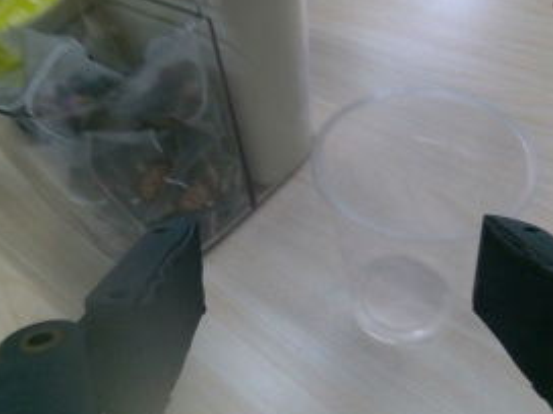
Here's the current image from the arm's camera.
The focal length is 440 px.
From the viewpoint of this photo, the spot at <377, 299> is 185 mm away.
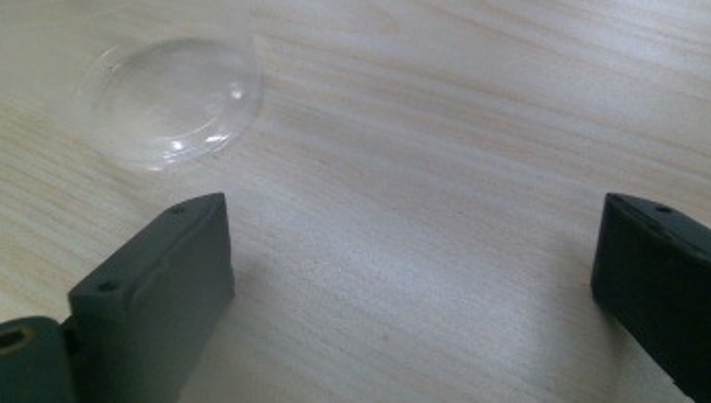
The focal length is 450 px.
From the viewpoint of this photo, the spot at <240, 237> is 112 mm away.
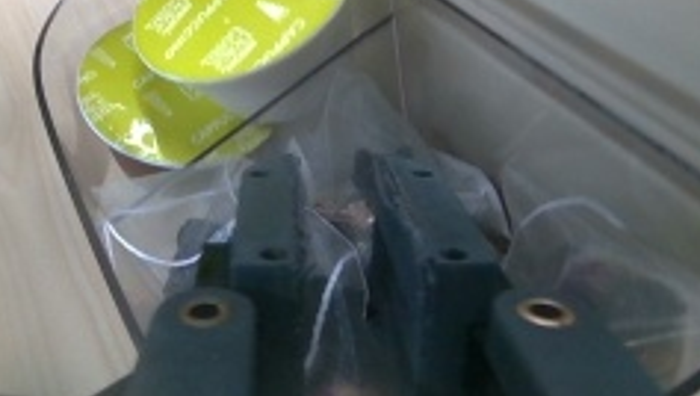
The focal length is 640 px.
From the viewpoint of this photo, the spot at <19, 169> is 283 mm away.
